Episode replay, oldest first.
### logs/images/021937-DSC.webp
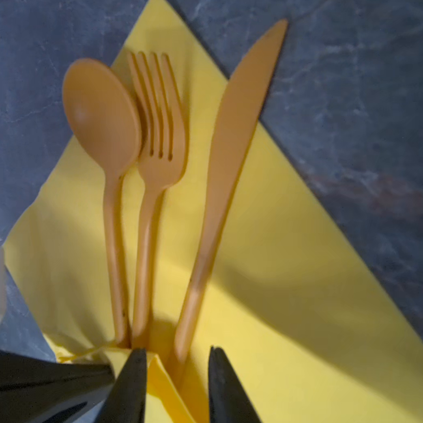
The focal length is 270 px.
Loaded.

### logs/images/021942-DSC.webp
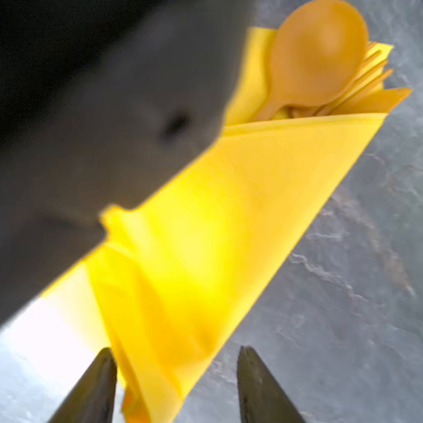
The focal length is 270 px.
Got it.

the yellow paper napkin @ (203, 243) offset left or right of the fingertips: Right by 0.5 in.
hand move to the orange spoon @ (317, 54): Right by 2.6 in / up by 3.5 in / forward by 3.0 in.
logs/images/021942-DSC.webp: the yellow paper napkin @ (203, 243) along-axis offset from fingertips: 1.5 in.
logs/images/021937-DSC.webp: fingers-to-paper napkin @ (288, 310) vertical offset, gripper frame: Up by 0.3 in.
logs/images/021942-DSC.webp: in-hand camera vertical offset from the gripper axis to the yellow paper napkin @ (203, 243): Up by 0.8 in.
